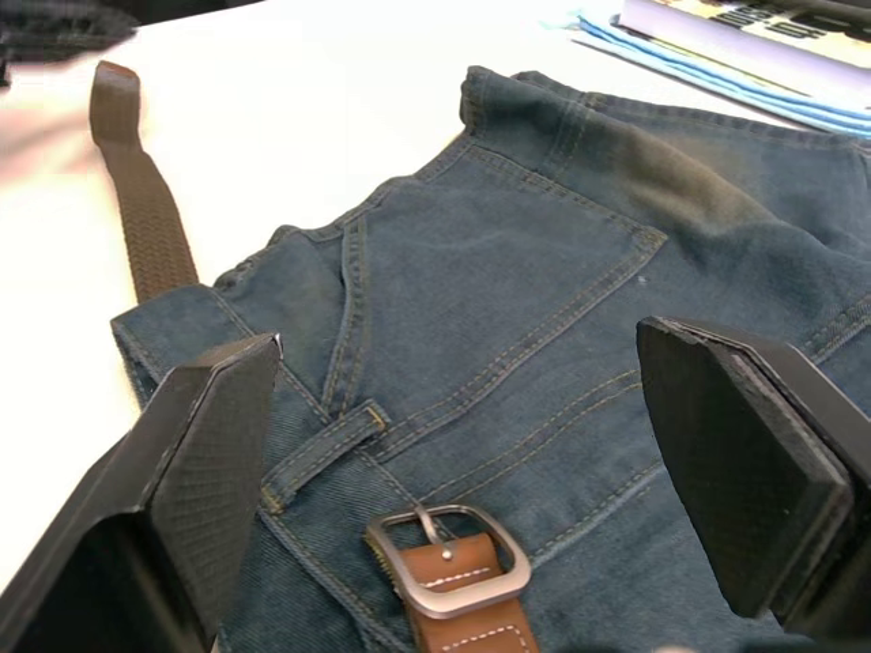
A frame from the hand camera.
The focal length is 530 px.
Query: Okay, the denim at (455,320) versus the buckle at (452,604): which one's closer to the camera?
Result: the buckle
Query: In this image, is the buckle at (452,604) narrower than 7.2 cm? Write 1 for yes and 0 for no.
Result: 1
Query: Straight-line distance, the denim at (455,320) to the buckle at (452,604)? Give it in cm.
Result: about 13.4 cm
